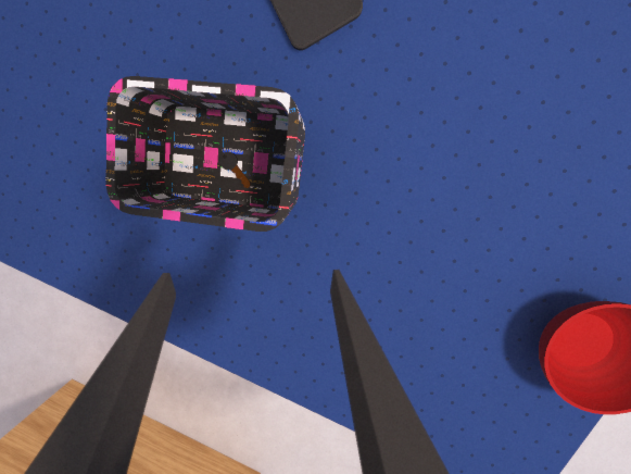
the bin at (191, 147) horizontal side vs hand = left
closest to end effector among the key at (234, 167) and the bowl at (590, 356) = key
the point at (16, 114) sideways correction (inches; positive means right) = -10.8
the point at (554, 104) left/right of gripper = right
